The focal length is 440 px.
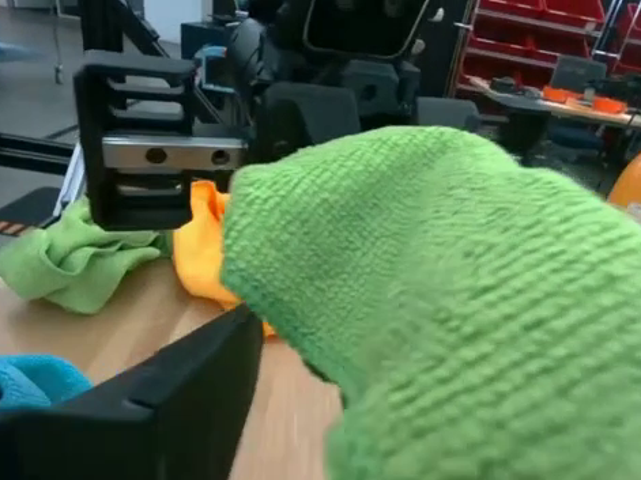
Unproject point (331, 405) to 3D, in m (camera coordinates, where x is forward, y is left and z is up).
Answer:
(0.332, -0.009, -0.126)

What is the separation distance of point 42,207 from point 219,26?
125.8 cm

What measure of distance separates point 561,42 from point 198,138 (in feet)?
13.45

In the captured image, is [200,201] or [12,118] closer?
[200,201]

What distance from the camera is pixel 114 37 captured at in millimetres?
535

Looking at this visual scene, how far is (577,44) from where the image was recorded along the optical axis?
11.123 feet

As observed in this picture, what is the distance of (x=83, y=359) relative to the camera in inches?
13.52

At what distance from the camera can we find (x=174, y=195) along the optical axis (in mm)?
157

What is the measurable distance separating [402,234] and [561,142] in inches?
152.62

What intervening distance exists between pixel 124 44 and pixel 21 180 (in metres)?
2.29

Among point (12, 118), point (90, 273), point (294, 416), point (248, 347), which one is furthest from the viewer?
point (12, 118)

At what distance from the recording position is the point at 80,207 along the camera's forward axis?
42.6 centimetres

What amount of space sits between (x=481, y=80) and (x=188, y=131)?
3.56m

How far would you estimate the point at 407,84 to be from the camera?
6.84 inches

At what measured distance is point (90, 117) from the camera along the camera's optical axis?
0.14 m

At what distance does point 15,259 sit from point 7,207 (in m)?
2.17

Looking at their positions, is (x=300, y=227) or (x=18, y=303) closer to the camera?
(x=300, y=227)

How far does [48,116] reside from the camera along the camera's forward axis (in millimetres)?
3160

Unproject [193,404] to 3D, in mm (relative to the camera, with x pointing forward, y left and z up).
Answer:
(67, 19, -25)

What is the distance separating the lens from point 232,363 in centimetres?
8.2

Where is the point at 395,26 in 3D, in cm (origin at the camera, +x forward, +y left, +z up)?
(16.7, -2.9, 8.2)

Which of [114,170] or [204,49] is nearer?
[114,170]

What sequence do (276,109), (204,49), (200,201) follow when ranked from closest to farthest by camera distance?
(276,109)
(200,201)
(204,49)
